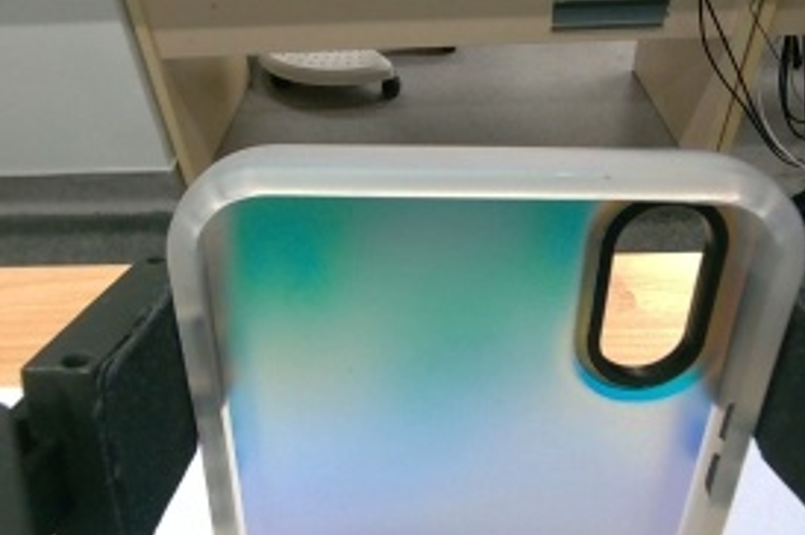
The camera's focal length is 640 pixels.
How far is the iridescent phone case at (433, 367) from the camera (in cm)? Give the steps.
Real span ~ 7.0 cm
Opposite edges: (189, 367), (771, 367)
Span in the image = 771 - 189 = 582 px
Distance = focal length * real span / span in the image = 640 * 7.0 / 582 = 7.7 cm
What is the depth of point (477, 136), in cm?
161.5
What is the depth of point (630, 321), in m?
0.290
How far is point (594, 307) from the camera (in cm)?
7.8
